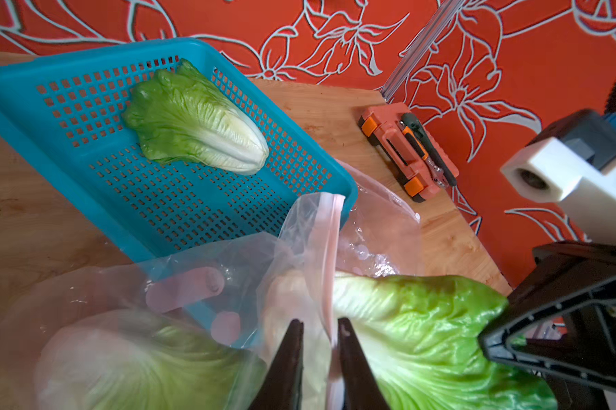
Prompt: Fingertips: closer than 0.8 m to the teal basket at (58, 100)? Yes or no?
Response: Yes

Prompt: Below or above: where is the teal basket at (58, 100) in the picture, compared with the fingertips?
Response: Above

